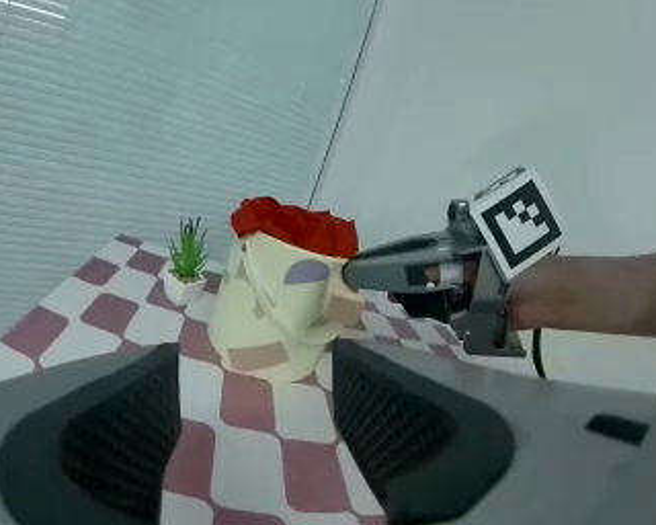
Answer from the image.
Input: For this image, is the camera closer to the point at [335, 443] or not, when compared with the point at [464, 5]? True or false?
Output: True
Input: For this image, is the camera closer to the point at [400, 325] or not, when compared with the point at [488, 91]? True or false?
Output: True
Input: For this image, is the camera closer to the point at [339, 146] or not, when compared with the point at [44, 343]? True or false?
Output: False
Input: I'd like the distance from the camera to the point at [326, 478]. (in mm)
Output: 307 millimeters
